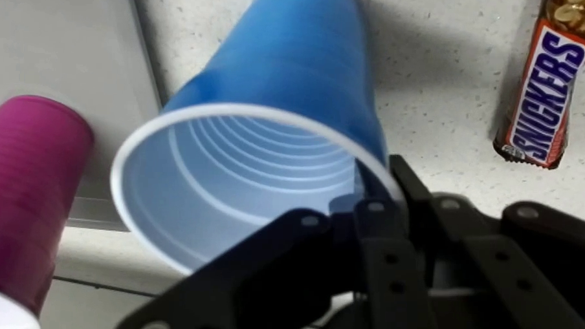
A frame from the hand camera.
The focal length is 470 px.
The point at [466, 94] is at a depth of 25.2 centimeters.
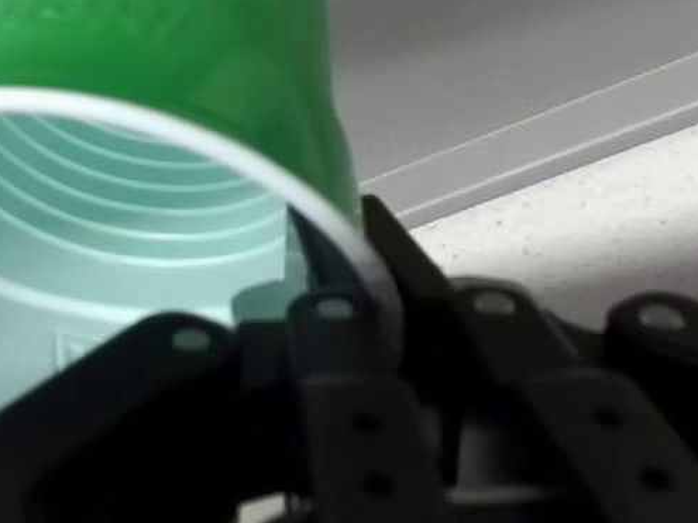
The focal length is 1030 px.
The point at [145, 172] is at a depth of 20.7 centimeters.
